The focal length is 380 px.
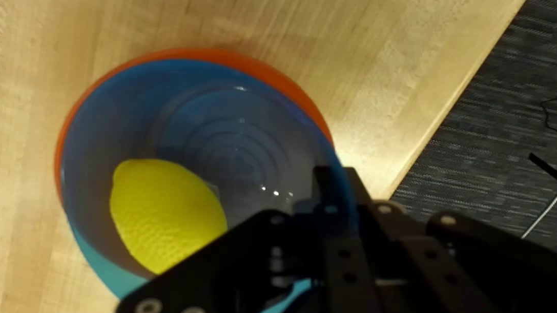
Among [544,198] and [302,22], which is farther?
[544,198]

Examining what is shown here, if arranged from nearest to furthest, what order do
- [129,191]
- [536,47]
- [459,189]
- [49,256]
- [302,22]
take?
[129,191]
[302,22]
[49,256]
[536,47]
[459,189]

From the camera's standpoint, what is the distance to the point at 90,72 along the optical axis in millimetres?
194

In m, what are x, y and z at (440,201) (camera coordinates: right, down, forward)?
(0.623, 0.171, 1.463)

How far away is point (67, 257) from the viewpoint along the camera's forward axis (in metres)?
0.25

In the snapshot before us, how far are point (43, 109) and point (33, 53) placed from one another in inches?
1.21

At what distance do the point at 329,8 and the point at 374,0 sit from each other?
0.069 feet

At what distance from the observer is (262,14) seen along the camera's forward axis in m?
0.18

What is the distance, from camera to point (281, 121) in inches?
7.01

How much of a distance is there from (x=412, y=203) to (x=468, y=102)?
0.43 metres

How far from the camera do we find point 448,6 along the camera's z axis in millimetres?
180

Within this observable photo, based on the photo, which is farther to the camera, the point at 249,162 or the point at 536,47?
the point at 536,47

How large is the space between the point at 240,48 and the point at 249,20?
0.01m

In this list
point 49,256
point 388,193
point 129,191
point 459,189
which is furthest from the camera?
point 459,189

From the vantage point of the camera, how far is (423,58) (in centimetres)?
19.1

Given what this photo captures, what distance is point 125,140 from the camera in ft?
0.57

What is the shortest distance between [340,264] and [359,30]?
130 millimetres

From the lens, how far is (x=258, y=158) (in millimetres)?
188

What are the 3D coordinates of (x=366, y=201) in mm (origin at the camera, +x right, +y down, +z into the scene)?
(31, 16, 136)

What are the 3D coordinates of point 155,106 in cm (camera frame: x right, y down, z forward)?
(-5.8, -2.3, 17.3)

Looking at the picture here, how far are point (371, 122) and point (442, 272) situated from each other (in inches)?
4.91

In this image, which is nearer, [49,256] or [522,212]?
[49,256]

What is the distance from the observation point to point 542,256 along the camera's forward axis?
4.11 inches
